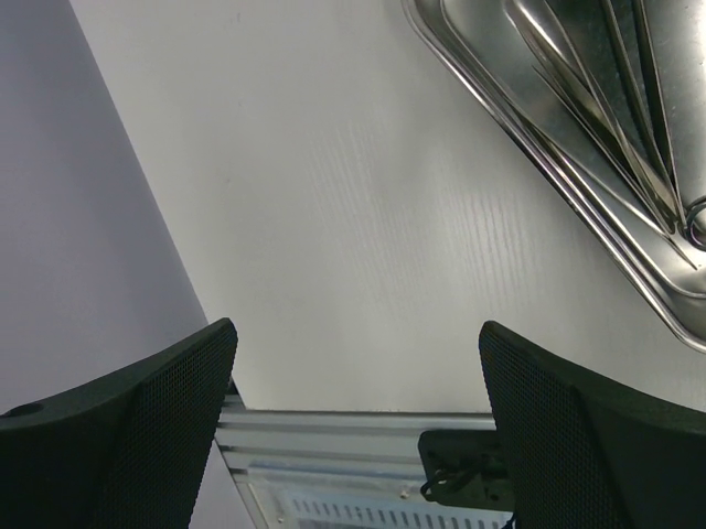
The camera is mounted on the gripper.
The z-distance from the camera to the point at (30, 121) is 0.294 metres.
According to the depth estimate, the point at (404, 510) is 0.366 metres from the camera.
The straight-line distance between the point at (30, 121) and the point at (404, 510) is 0.414 metres.
